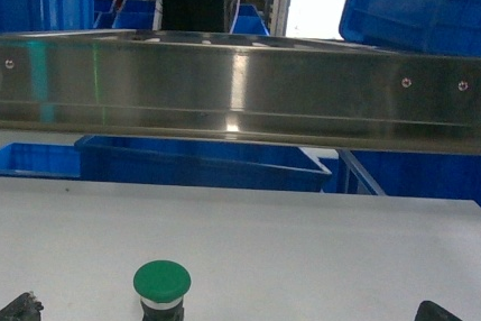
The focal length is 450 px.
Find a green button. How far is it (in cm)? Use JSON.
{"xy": [160, 281], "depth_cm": 29.8}
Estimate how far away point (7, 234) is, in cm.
46.7
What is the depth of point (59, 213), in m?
0.505
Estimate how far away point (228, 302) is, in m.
0.393
